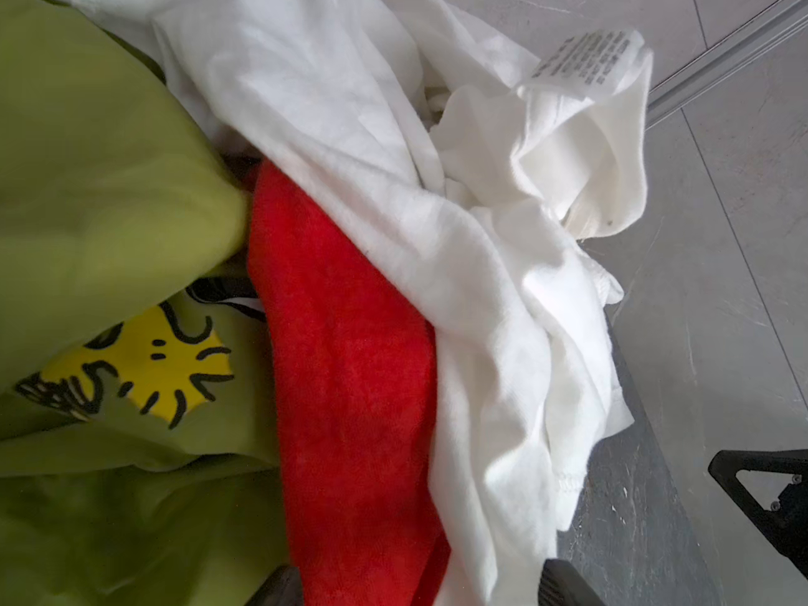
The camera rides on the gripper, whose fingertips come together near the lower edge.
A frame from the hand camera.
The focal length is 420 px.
**What distance is the white cloth @ (256, 78) from the robot's fingertips (inches)?**
5.1 inches

**Would moving the gripper 2 inches in its pointing direction leave it still before the red cloth @ (351, 337)?**
No

**To center the gripper's aim on the red cloth @ (351, 337), which vertical direction in the camera picture?**
Up

**Is the gripper currently to the right of the red cloth @ (351, 337), so that it must move left?**
Yes

